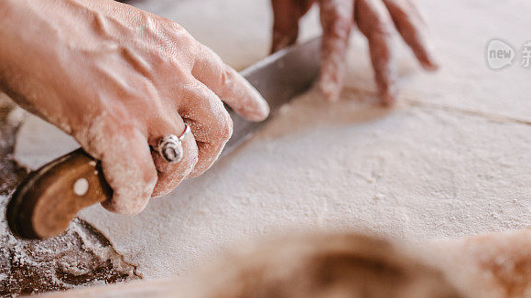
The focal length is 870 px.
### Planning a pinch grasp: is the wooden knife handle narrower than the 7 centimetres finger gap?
yes

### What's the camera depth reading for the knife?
roughly 49.7 centimetres

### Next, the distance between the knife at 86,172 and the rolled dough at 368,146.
roughly 21.4 centimetres

